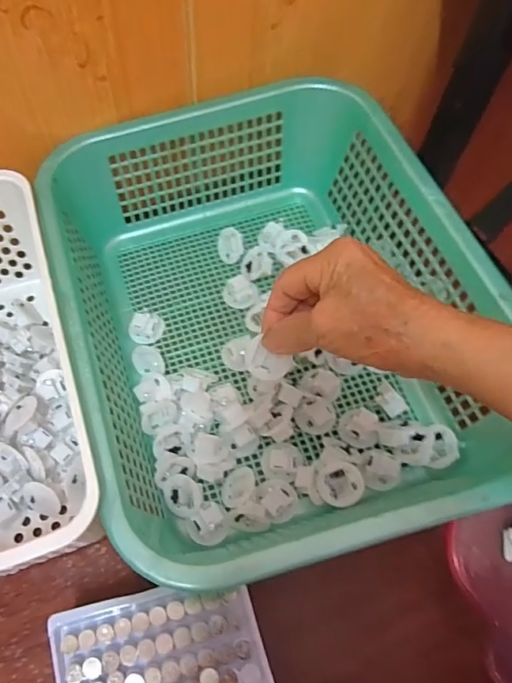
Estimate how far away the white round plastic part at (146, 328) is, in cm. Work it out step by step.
Edge pixels: (128, 328), (165, 328)
Real size: about 3.4 cm
Size in pixels = 165 - 128 = 37 px
Focal length: about 470 px
Depth = focal length * real size / size in pixels = 470 * 3.4 / 37 = 43.2 cm
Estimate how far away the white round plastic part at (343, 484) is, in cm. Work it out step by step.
Edge pixels: (315, 484), (364, 484)
Real size: about 3.7 cm
Size in pixels = 364 - 315 = 49 px
Depth = focal length * real size / size in pixels = 470 * 3.7 / 49 = 35.5 cm
